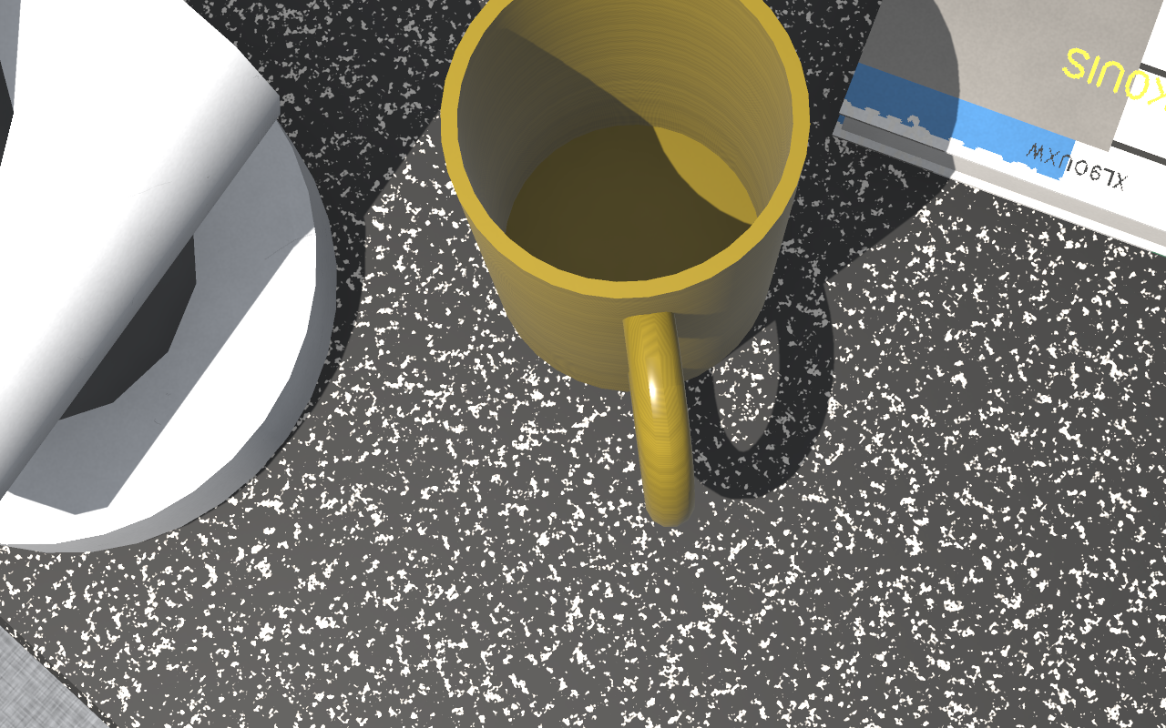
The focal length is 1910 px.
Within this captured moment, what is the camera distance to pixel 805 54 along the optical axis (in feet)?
1.497

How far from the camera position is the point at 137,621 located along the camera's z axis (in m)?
0.440

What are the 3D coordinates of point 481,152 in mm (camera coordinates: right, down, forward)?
(-20, -43, 385)

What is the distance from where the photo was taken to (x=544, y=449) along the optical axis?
443 millimetres

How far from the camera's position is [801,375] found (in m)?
0.443

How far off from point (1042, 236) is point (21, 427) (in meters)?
0.238

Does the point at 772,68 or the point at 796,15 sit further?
the point at 796,15

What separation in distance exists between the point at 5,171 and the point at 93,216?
18 millimetres

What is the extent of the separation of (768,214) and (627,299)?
29 millimetres

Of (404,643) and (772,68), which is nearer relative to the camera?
(772,68)

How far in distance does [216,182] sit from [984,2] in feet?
0.620

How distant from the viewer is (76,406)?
0.405m

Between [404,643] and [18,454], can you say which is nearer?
[18,454]

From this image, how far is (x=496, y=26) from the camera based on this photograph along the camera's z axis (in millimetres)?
350

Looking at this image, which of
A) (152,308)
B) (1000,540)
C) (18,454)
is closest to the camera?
(18,454)

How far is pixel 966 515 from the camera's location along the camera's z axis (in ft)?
1.433

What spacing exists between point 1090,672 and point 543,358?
143 mm

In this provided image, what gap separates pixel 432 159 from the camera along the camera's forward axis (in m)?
0.455

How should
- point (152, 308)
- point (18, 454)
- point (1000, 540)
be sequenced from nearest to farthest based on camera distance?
point (18, 454)
point (152, 308)
point (1000, 540)

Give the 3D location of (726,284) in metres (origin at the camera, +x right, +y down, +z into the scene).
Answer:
(0.026, -0.015, 0.352)

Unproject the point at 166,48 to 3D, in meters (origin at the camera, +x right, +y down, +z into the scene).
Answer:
(-0.070, -0.053, 0.322)

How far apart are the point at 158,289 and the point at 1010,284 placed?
19.4 centimetres

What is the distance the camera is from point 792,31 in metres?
0.457
